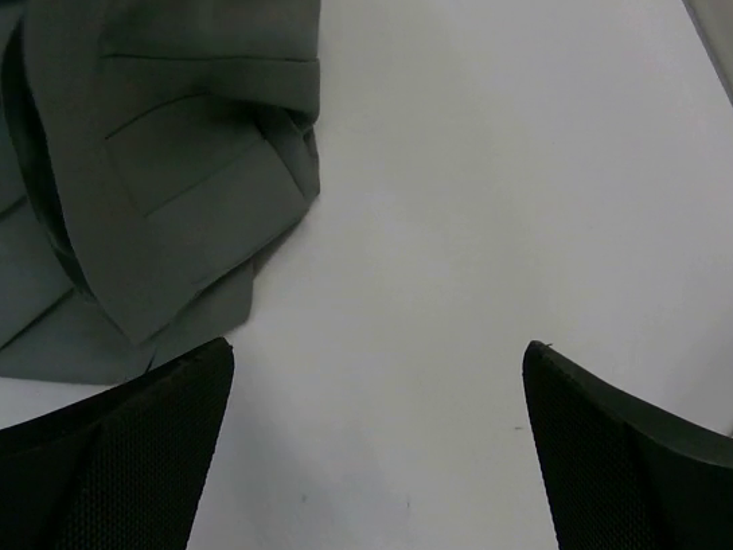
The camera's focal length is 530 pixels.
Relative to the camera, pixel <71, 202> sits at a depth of nine inches.
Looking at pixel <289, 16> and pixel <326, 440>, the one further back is pixel <326, 440>.
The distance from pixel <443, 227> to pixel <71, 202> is nine inches.
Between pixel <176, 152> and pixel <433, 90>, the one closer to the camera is pixel <176, 152>.
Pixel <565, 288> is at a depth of sixteen inches.
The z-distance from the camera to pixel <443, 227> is fifteen inches.
